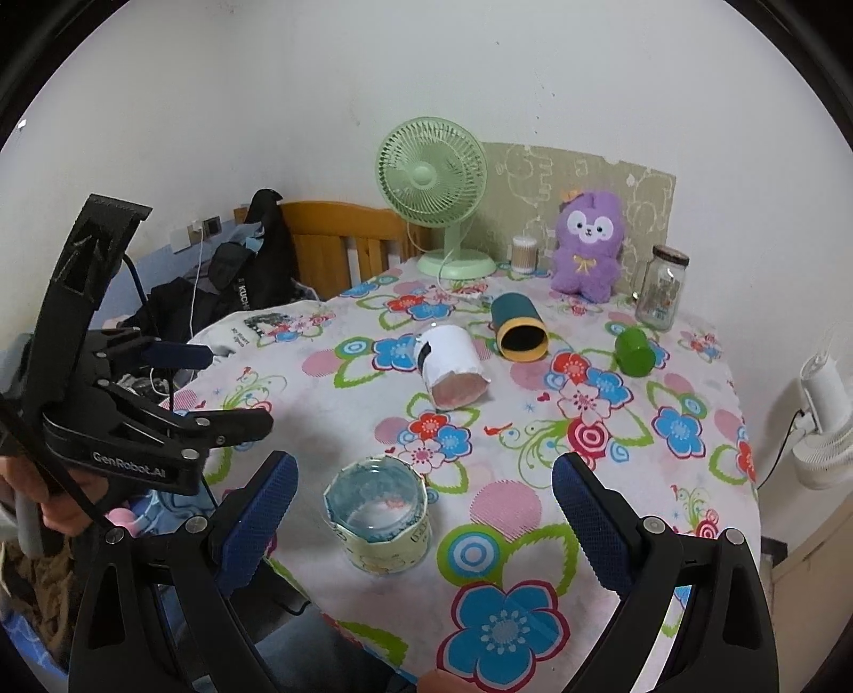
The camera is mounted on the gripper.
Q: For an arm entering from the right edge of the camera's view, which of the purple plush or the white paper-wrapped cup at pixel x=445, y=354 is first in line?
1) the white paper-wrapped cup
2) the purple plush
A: 2)
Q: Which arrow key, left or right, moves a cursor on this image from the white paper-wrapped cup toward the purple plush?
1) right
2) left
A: 1)
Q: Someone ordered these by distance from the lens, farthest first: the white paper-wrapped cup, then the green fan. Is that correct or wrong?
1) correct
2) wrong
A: 2)
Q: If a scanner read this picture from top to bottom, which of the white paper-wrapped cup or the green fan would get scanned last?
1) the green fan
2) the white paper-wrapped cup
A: 2)
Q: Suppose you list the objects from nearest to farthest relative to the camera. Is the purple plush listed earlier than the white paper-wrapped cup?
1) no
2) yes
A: 1)
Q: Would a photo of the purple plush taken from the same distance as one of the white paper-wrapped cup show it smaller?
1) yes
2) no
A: 2)
